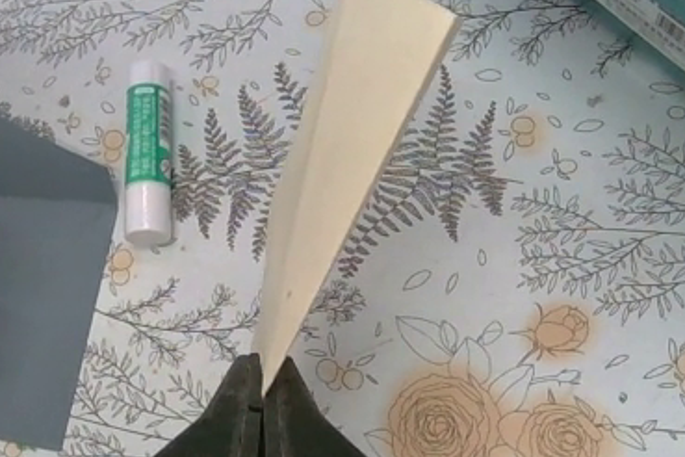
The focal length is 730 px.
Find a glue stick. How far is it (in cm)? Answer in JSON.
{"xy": [149, 95], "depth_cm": 32.0}
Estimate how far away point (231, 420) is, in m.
0.108
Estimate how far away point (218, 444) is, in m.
0.098
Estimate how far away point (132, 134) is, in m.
0.317
